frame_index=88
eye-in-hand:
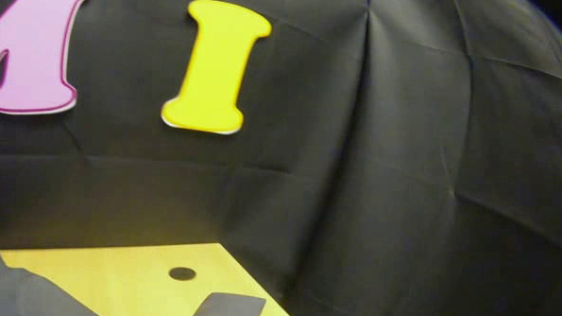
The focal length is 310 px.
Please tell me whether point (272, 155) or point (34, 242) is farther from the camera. point (272, 155)
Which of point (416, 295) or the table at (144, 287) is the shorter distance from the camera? table at (144, 287)
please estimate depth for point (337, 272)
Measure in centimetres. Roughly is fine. 64
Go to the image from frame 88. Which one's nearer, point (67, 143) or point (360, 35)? point (67, 143)
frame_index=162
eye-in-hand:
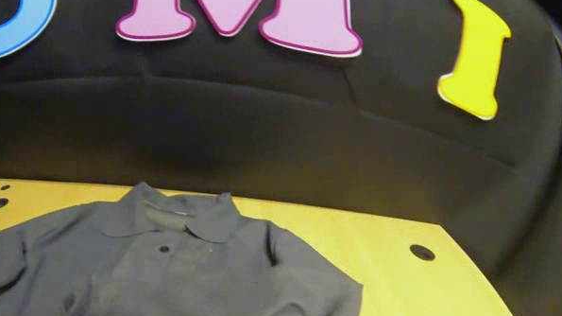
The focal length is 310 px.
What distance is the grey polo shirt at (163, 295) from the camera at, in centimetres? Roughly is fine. 27
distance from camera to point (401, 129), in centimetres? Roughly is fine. 52
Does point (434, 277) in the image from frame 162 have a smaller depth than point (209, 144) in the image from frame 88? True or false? true
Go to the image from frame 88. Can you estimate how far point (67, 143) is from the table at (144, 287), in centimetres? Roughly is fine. 32
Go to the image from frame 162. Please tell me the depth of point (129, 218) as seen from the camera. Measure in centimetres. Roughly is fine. 43
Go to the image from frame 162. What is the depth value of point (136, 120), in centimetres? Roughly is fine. 47
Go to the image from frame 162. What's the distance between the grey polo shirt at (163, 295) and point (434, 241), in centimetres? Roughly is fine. 53
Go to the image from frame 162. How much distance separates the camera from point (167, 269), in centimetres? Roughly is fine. 33
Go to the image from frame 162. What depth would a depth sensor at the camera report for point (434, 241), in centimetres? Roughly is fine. 56
